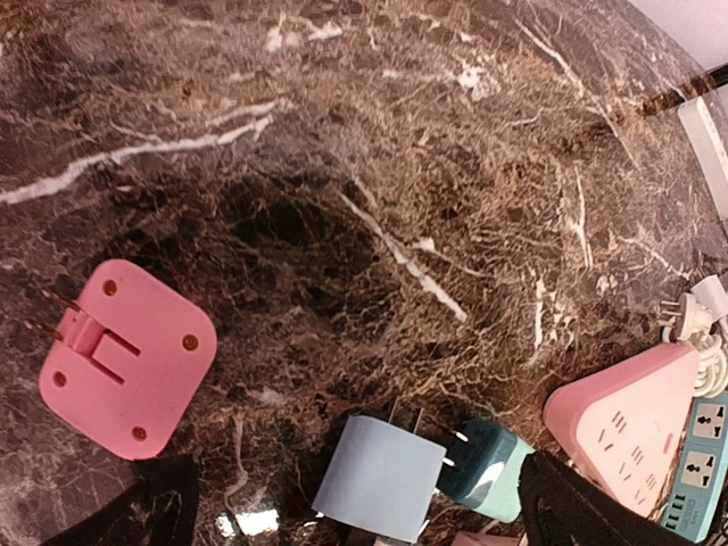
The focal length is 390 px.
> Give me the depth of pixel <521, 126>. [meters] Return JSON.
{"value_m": 0.218}
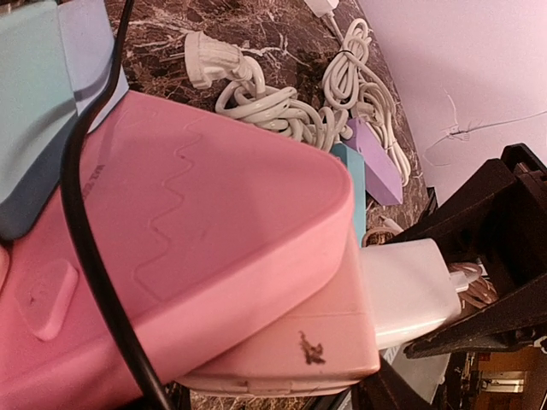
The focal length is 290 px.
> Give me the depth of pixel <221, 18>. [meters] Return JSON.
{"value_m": 0.230}
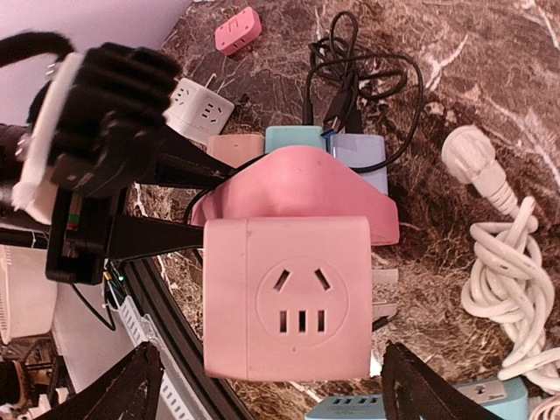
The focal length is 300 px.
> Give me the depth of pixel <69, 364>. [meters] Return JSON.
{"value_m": 0.549}
